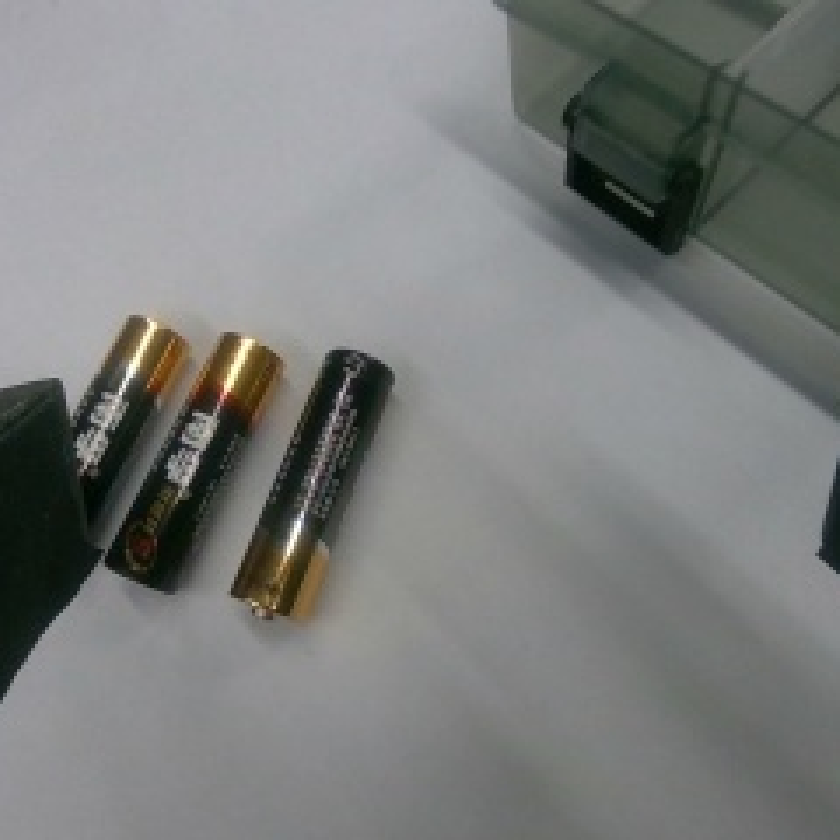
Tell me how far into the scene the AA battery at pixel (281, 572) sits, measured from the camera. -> 130 millimeters.
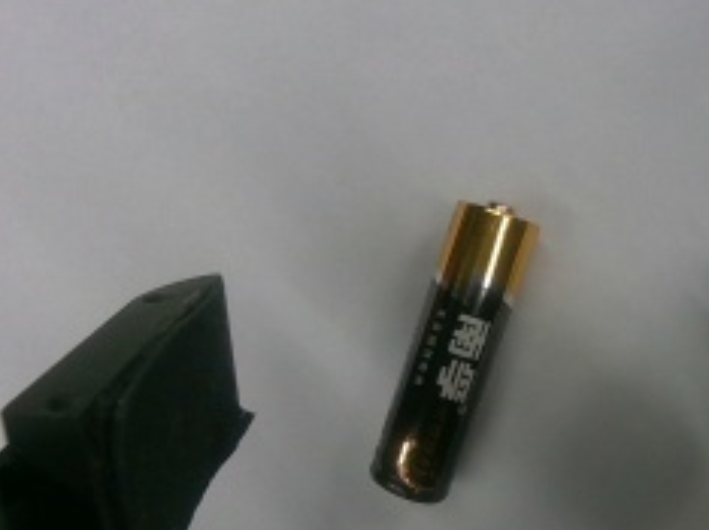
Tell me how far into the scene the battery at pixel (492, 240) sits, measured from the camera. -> 105 millimeters.
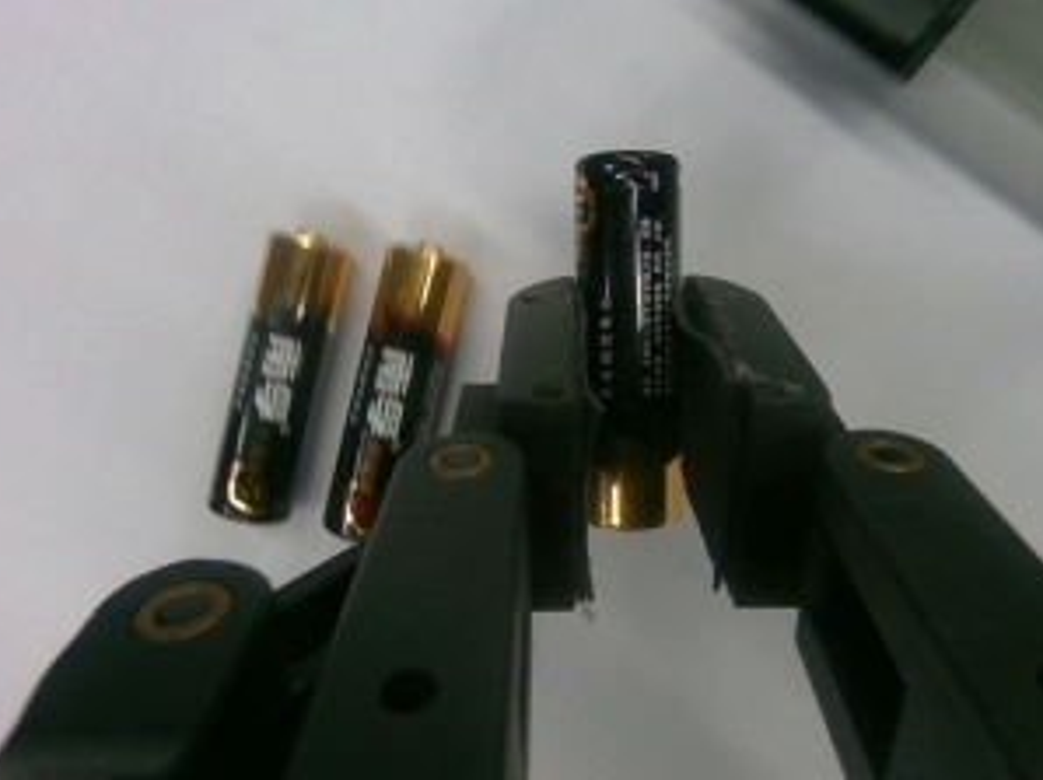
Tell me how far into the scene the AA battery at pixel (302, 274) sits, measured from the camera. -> 127 millimeters.
